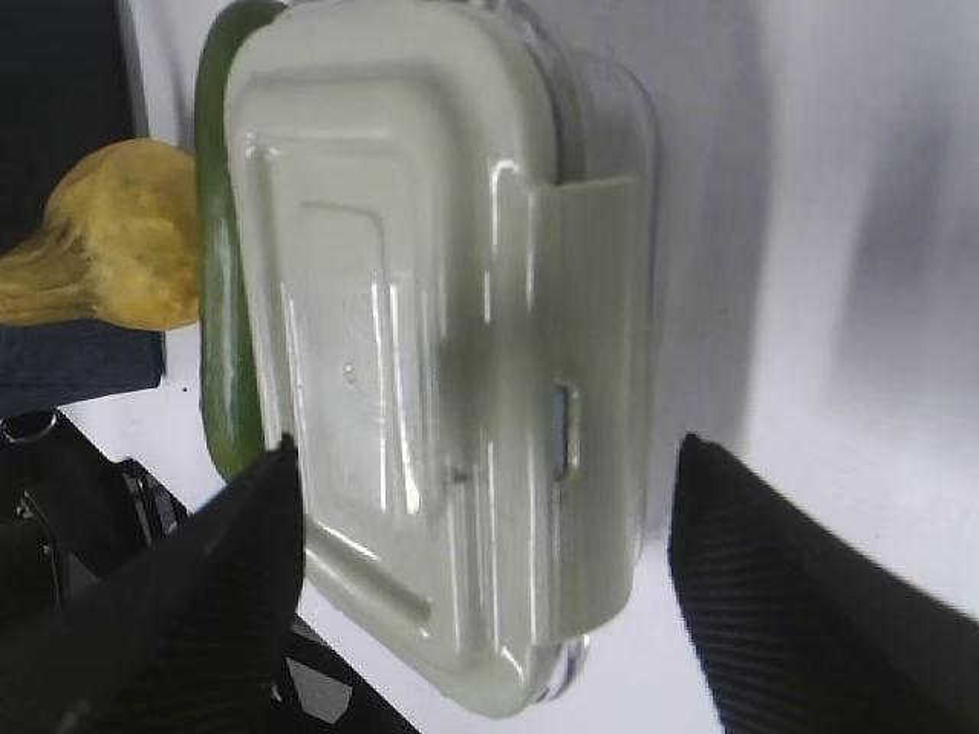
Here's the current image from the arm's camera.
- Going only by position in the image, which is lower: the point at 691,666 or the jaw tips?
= The point at 691,666.
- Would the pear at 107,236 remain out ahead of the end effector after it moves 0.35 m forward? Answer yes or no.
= No.
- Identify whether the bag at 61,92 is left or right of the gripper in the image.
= left
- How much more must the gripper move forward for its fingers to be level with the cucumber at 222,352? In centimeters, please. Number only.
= 12.6
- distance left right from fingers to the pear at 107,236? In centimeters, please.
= 13.2 left
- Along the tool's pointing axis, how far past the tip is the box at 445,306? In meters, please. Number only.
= 0.018
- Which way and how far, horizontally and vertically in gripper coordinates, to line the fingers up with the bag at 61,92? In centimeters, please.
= 18.1 left, 3.4 up
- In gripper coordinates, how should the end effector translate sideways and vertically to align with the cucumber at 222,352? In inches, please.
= 3.3 left, 1.3 down
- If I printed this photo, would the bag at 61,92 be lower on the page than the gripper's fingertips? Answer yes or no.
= No.
